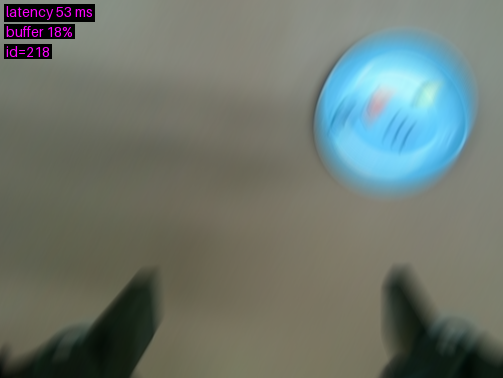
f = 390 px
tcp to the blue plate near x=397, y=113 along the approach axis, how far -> 364 millimetres or so.
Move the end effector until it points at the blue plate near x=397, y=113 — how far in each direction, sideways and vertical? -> The move is 148 millimetres to the right and 52 millimetres up.
